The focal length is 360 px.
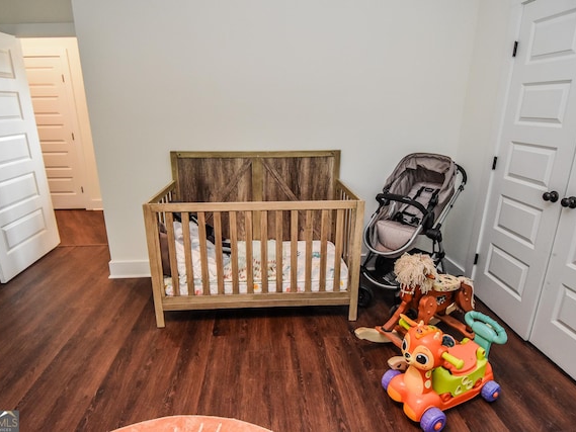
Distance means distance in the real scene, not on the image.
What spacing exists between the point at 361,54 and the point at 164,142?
5.68 ft

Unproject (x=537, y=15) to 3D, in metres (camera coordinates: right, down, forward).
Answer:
(1.53, -1.23, 2.24)

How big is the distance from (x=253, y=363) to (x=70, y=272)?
2.14 m

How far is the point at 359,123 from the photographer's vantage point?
3.00 m

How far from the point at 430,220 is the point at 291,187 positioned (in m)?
1.15

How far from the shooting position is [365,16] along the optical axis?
2754 mm

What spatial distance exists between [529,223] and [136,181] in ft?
9.51

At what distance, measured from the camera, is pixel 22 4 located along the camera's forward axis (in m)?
3.08

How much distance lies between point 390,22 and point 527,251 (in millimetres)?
1936

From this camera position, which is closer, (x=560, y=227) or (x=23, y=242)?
(x=560, y=227)

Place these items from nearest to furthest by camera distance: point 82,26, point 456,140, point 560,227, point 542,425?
point 542,425 < point 560,227 < point 82,26 < point 456,140

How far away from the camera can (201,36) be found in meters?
2.69

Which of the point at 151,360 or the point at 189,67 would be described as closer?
the point at 151,360

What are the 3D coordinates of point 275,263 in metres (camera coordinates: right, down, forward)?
(-0.09, 0.34, 2.53)

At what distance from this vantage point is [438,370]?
70.1 inches

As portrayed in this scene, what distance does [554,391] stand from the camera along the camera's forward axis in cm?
197

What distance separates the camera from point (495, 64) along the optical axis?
102 inches

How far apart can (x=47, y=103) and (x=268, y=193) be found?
3.81 meters

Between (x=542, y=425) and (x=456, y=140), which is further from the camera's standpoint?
(x=456, y=140)

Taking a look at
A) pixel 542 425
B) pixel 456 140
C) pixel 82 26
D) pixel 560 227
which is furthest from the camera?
pixel 456 140

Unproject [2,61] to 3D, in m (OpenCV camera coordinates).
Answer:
(-2.40, -1.30, 2.92)

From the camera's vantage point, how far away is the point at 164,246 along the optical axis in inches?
94.6

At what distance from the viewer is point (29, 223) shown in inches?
130
